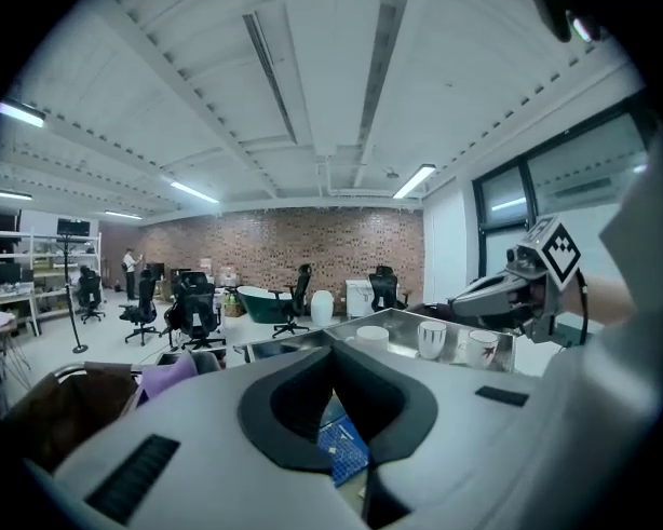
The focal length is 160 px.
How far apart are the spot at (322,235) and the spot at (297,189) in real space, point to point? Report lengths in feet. 4.0 feet.
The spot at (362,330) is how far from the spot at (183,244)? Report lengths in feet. 16.6 feet.
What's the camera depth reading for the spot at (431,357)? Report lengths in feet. 1.3 feet.
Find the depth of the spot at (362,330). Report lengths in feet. 1.4 feet.
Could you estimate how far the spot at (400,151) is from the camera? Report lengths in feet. 6.8 feet.
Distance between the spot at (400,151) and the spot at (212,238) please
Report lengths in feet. 14.2 feet.
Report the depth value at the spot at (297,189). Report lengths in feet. 11.4 feet.
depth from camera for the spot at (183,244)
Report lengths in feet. 11.2 feet.
